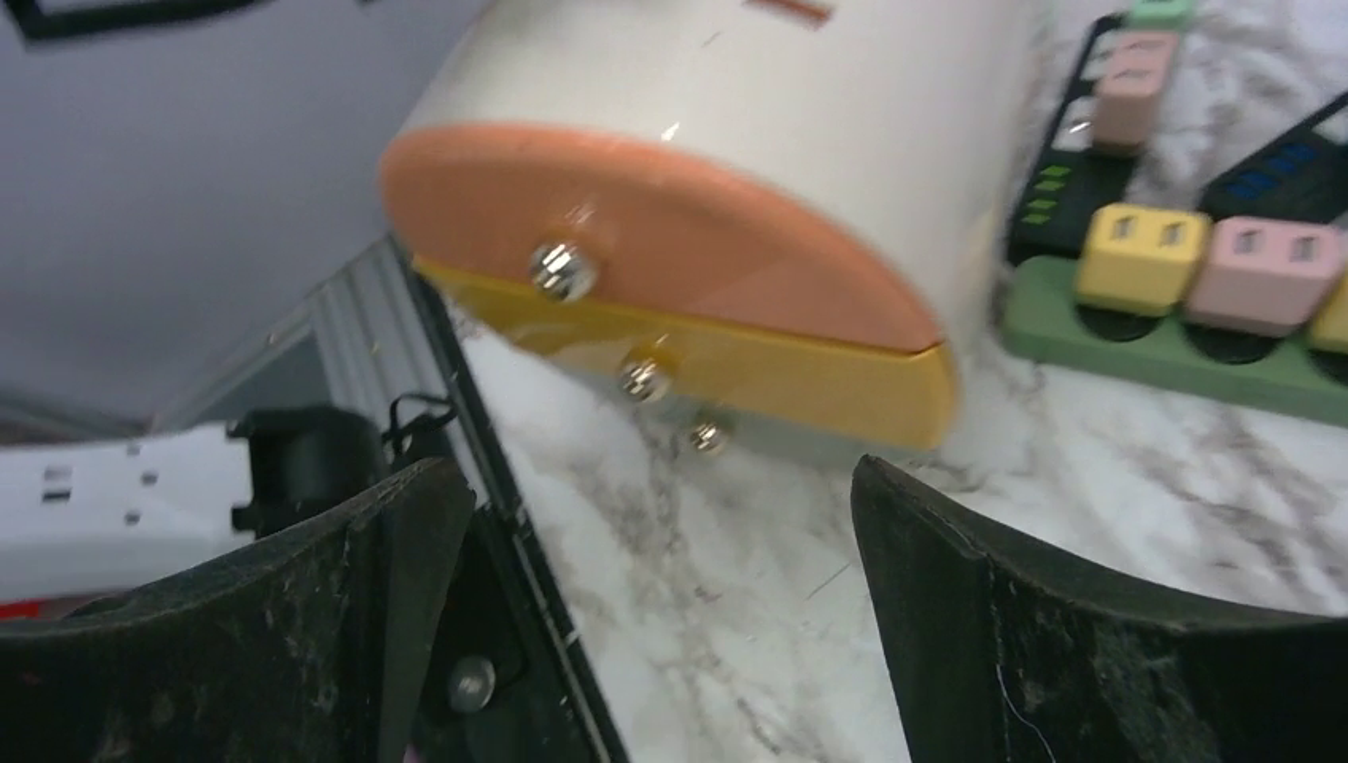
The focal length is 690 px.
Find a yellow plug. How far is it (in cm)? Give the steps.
Position in the image: (1143, 256)
Edge pixels: (1132, 314), (1150, 209)
Span in pixels = sqrt((1150 - 1132)**2 + (314 - 209)**2) = 107 px
True span ~ 4.8 cm
Distance = focal length * true span / span in pixels = 690 * 4.8 / 107 = 31.0 cm
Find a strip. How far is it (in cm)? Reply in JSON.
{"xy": [1178, 340], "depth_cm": 31.4}
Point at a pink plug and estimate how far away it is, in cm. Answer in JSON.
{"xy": [1280, 263], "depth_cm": 26.7}
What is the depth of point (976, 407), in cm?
36.3
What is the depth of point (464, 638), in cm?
40.9
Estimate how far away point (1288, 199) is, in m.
0.320
